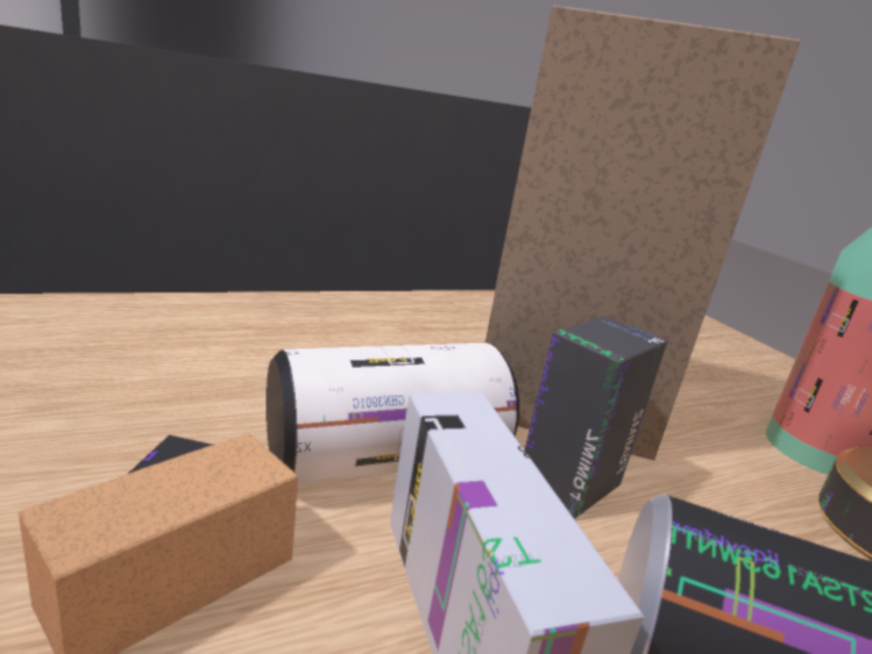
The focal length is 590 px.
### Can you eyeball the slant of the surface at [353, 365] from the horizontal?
~16°

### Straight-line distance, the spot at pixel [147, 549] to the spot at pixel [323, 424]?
~8.9 centimetres

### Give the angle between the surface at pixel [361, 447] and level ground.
~89°

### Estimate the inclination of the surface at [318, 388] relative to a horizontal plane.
~37°

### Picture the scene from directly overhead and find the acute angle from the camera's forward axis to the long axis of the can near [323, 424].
~64°

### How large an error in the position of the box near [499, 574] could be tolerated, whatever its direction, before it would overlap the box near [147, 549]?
~4.6 centimetres

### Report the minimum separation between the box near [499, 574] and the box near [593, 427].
~4.8 centimetres

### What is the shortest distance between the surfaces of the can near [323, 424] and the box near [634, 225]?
~1.2 centimetres

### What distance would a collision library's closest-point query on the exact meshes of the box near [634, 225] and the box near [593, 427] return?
~1.7 centimetres

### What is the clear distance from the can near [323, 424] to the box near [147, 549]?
~1.3 centimetres

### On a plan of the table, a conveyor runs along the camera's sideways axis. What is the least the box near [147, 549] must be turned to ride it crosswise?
~40°

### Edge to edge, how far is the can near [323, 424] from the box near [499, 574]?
~1.6 centimetres

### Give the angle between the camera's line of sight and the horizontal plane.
~22°

